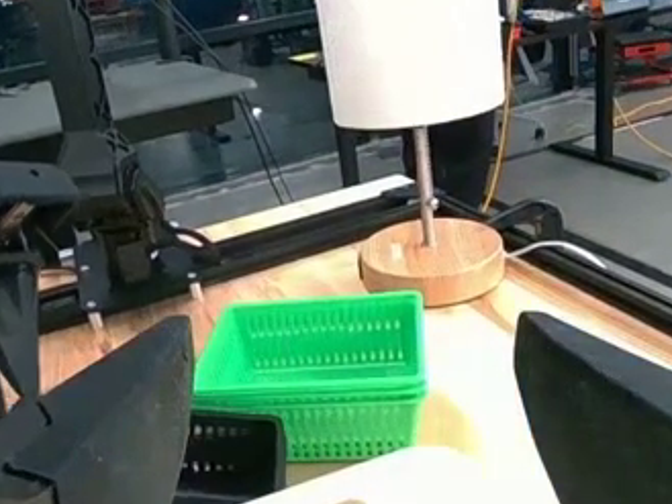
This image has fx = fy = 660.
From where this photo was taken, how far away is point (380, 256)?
Estimated at 659 millimetres.
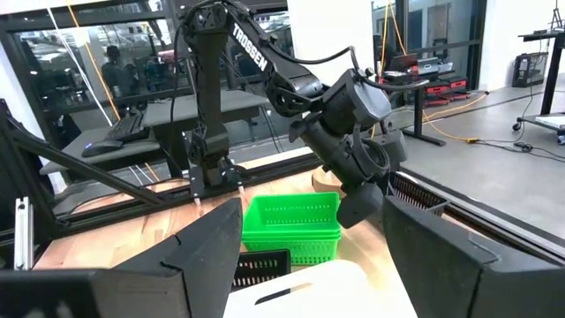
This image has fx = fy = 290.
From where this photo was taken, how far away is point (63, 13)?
Estimated at 2937 millimetres.
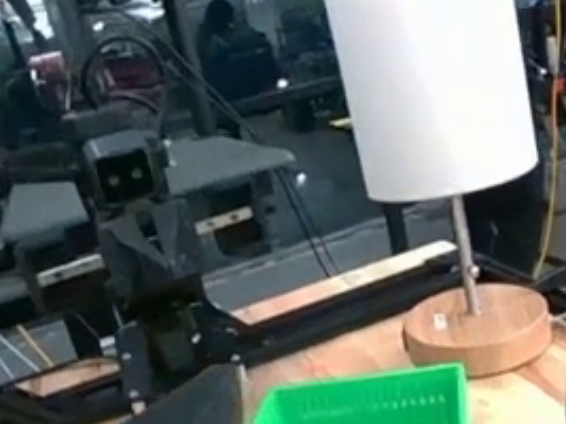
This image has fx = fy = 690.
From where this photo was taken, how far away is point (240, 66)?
Estimated at 3622 millimetres.
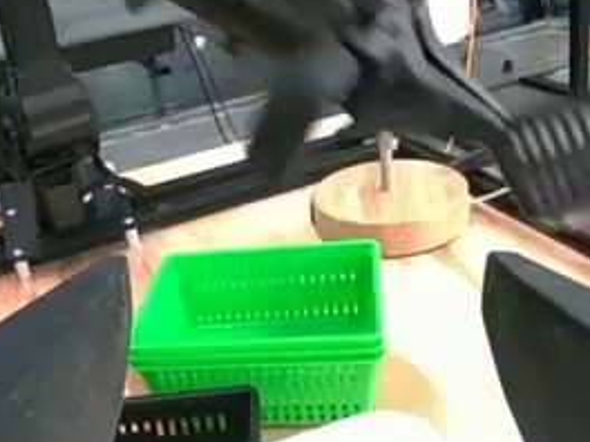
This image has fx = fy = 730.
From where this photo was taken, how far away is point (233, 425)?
Estimated at 380 millimetres.
